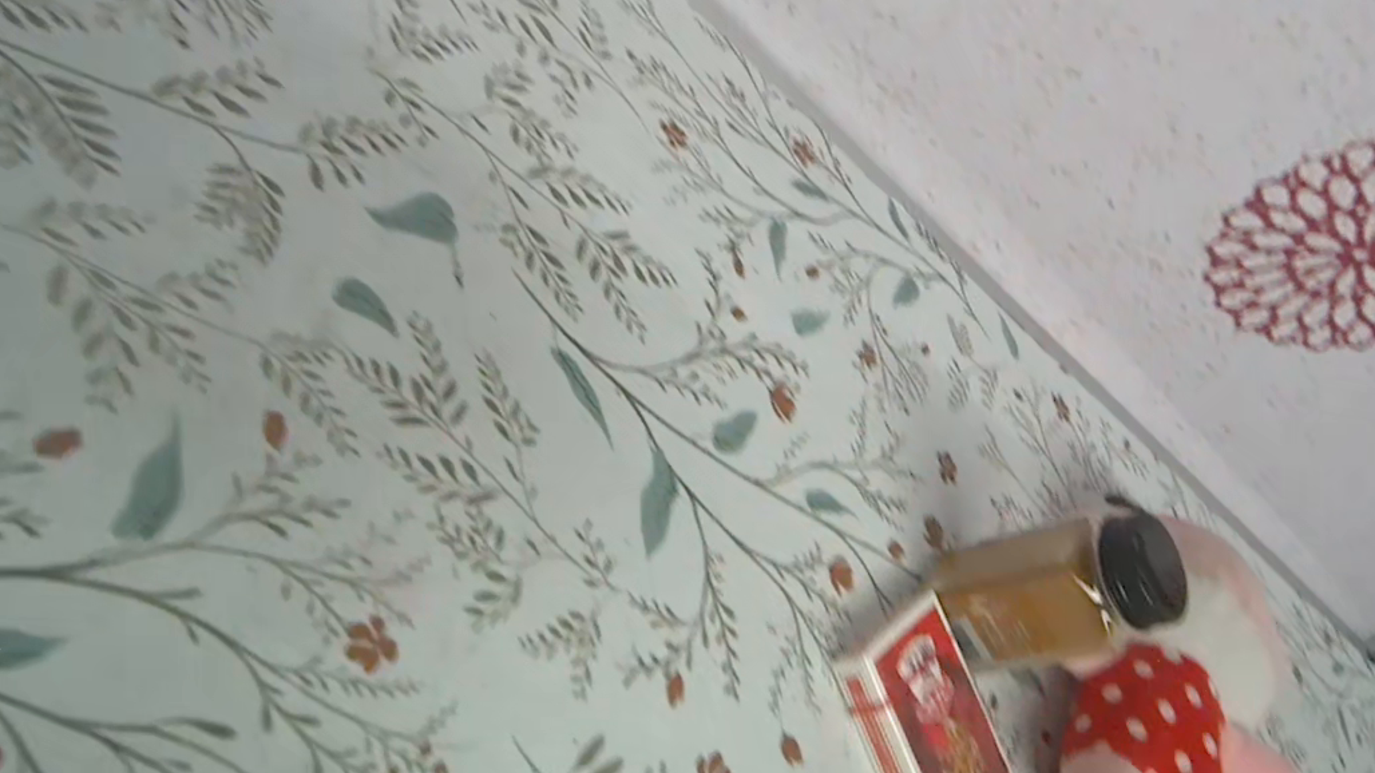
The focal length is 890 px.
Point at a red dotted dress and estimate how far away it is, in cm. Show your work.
Position in the image: (1145, 702)
Edges: (1137, 767), (1176, 654)
Span in the image = sqrt((1176 - 1137)^2 + (767 - 654)^2) = 120 px
Actual span ≈ 5.6 cm
Depth = focal length * actual span / span in the image = 890 * 5.6 / 120 = 41.5 cm
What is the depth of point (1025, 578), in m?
0.37
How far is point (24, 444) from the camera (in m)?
0.22
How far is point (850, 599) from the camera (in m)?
0.39
